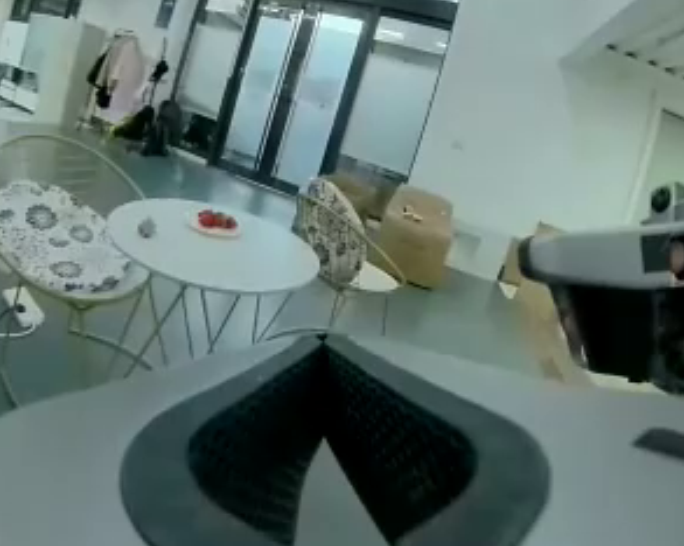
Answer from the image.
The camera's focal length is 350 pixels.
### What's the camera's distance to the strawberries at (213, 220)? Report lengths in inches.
Seen from the camera, the strawberries at (213, 220) lies at a depth of 33in.

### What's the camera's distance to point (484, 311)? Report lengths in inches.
Seen from the camera, point (484, 311) lies at a depth of 115in.

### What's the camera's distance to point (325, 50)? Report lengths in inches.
Seen from the camera, point (325, 50) lies at a depth of 141in.

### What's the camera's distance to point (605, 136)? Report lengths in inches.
Seen from the camera, point (605, 136) lies at a depth of 118in.

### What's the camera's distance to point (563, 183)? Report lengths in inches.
Seen from the camera, point (563, 183) lies at a depth of 128in.

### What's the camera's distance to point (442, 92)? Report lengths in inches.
Seen from the camera, point (442, 92) lies at a depth of 129in.

